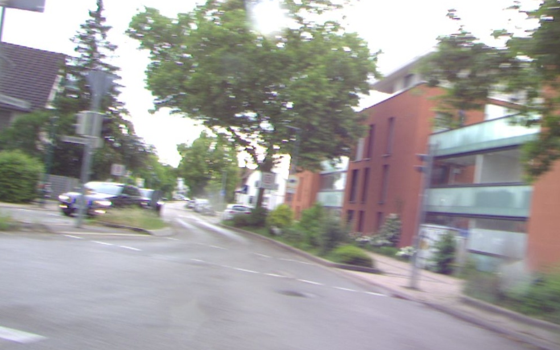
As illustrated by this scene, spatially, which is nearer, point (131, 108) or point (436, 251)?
point (436, 251)

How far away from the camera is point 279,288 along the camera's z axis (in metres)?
9.68

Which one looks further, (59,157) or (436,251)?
(59,157)

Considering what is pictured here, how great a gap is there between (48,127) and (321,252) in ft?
118

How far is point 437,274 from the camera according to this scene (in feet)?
61.9

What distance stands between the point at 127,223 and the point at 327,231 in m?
6.16

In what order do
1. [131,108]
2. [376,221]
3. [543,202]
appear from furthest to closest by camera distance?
1. [131,108]
2. [376,221]
3. [543,202]

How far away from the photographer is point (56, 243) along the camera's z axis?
12028 mm

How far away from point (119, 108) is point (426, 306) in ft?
142

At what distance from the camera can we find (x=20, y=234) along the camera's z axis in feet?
42.1

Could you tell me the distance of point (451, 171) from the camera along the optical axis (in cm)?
3043

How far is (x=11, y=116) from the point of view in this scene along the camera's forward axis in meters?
48.6

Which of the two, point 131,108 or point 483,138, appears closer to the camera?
point 483,138

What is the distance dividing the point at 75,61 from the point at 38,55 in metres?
6.50

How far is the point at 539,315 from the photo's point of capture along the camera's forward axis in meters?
7.60

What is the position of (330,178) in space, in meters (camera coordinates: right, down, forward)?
(4.87, 0.35, 53.70)

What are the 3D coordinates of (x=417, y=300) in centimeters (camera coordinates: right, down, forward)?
(259, 227, 1026)

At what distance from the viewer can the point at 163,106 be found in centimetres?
3208

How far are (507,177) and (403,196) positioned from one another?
7.13m

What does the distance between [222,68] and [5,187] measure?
10.2 meters

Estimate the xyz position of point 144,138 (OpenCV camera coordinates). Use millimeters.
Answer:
(-11386, -2962, 52028)

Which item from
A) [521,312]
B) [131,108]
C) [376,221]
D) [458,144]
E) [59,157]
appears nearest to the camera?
[521,312]

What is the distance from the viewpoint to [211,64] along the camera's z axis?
92.6 ft
